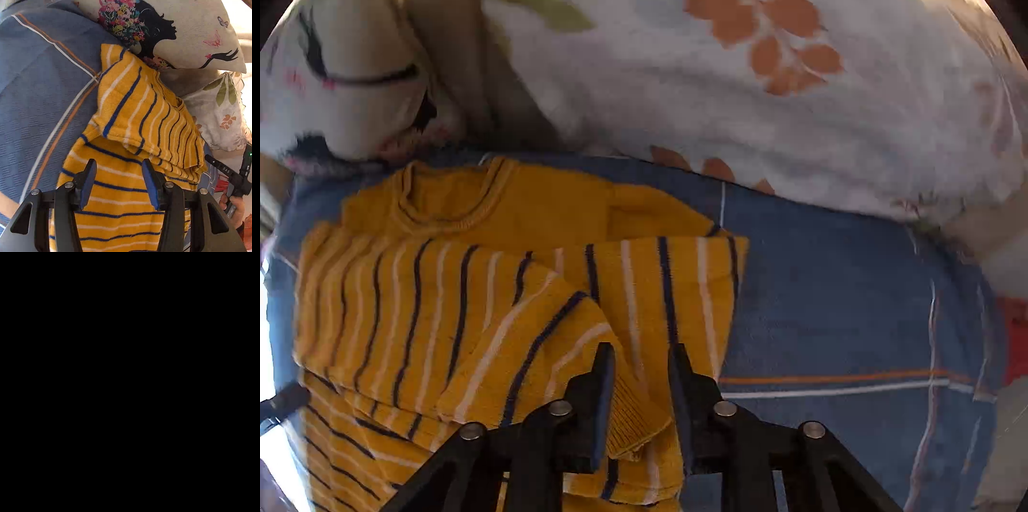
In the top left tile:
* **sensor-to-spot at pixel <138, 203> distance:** 15.2 centimeters
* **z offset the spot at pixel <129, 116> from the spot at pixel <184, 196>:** 8.5 centimeters
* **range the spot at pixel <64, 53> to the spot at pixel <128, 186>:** 21.0 centimeters
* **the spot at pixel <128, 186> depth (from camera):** 14.6 centimeters
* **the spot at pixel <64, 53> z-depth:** 13.4 centimeters
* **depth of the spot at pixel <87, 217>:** 10.3 centimeters
